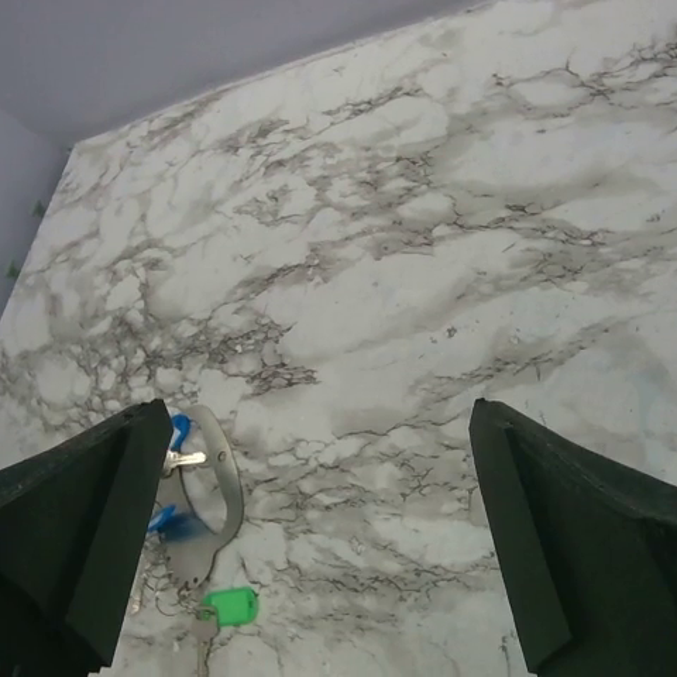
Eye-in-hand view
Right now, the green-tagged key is 11 in from the gripper tips.
